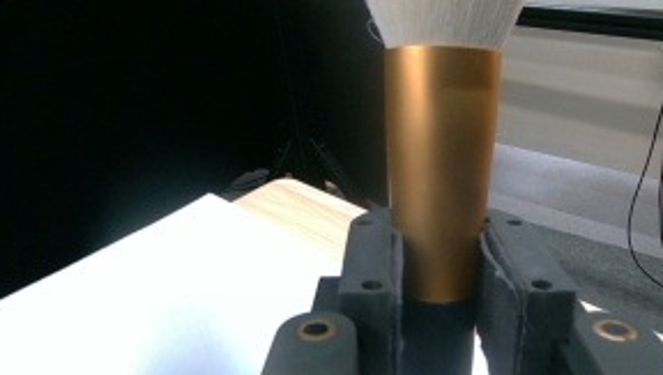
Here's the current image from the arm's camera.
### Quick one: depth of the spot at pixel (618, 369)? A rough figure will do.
0.06 metres

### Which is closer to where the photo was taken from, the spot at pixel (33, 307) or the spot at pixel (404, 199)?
the spot at pixel (404, 199)

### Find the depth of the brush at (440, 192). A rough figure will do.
0.08 metres

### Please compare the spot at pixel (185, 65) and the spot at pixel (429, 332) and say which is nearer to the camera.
the spot at pixel (429, 332)

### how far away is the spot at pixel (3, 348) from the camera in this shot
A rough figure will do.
0.42 metres

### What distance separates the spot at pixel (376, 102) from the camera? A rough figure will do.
1.24 metres

